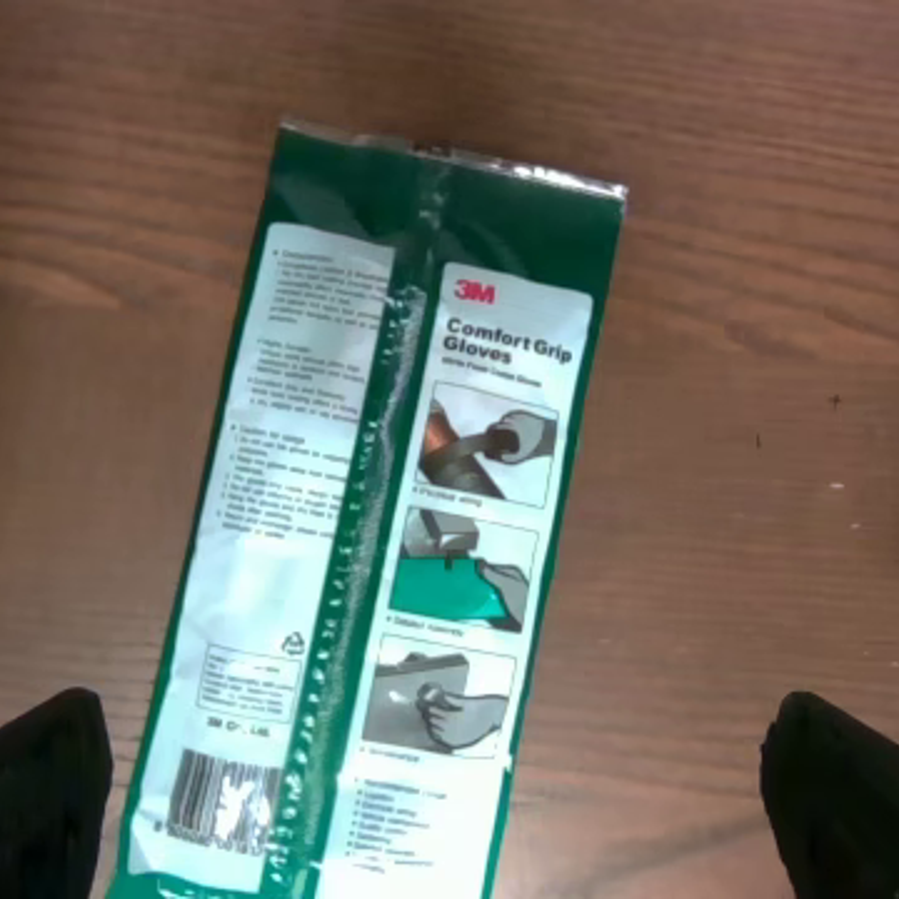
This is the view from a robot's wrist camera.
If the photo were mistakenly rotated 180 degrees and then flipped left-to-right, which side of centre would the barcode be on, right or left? Left.
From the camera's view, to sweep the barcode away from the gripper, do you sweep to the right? No.
